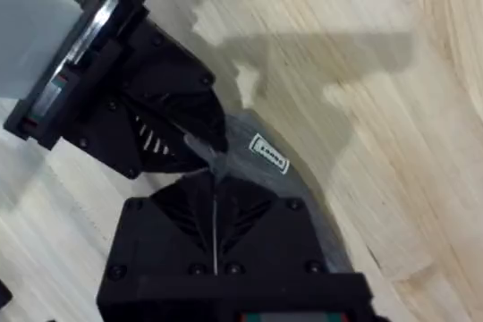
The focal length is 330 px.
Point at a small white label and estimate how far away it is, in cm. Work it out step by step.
Position in the image: (260, 147)
Endpoints: (252, 139), (287, 171)
Apparent span = √((287 − 252)² + (171 − 139)²) = 47 px
Physical span ≈ 3.7 cm
Distance = focal length × physical span / apparent span = 330 × 3.7 / 47 = 26.0 cm
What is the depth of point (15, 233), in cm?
36.8
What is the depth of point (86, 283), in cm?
37.3
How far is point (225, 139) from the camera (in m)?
0.23
